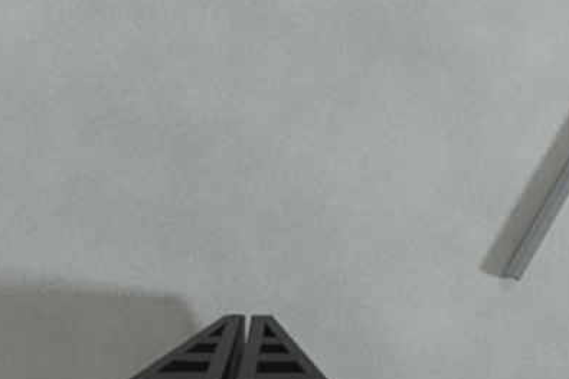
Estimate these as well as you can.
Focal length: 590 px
Along the line the hand is pointing, how far ahead of the fingertips does the point at 527,216 lie? Use inches. Leave out the unit. 0.8
Estimate the sideways and vertical offset of the point at 527,216 from the gripper's line of sight. Use inches. Leave out the unit. Count right and up as positive. (2.3, 0.8)
